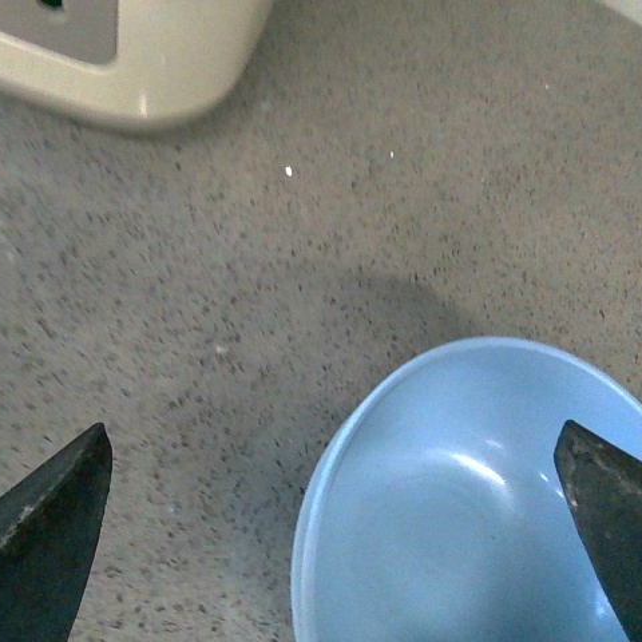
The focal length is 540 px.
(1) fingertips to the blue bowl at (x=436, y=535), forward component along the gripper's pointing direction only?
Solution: 4.3 cm.
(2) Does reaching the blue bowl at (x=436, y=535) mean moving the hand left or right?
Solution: Right.
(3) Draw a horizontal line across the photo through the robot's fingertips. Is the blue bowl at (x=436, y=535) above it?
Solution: No.
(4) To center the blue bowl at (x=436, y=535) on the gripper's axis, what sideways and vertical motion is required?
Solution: 4.5 cm to the right / 8.1 cm down.
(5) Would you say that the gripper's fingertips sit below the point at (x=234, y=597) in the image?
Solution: No.
